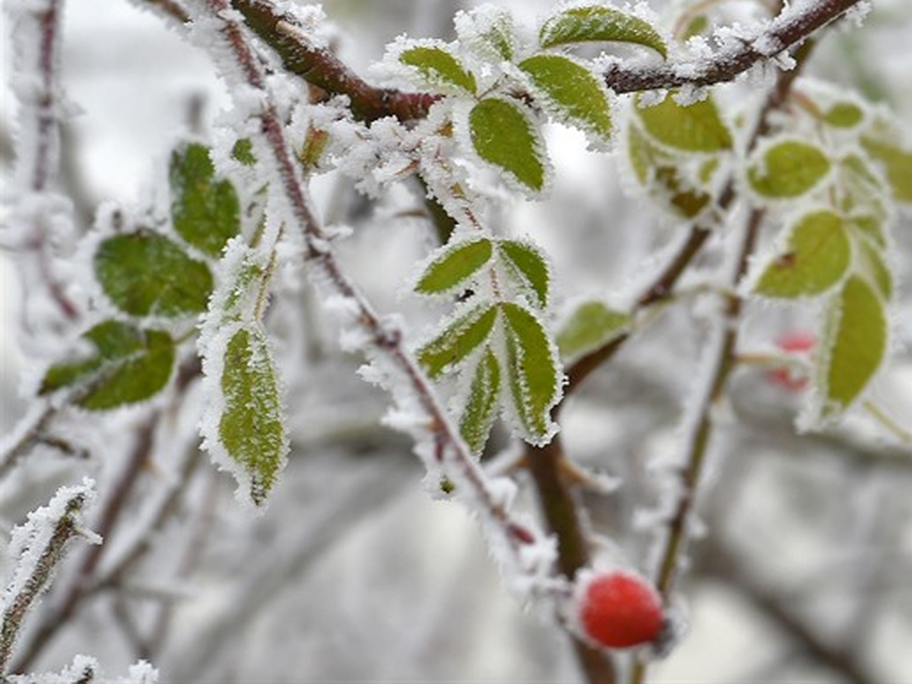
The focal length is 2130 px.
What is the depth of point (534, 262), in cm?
28.4
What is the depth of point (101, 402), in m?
0.316
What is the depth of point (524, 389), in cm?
27.9
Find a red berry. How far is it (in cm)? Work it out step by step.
Pixel: (619, 608)
Endpoints: (577, 589), (661, 630)
Size in pixels = √((661 − 577)² + (630 − 589)²) = 93 px
Physical size ≈ 1.4 cm
Distance = focal length × physical size ÷ size in pixels = 2130 × 1.4 ÷ 93 = 32.1 cm
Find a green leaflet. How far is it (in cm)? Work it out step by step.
Pixel: (251, 412)
Endpoints: (244, 326), (260, 504)
Size in pixels = √((260 − 244)² + (504 − 326)²) = 179 px
Physical size ≈ 2.3 cm
Distance = focal length × physical size ÷ size in pixels = 2130 × 2.3 ÷ 179 = 27.4 cm
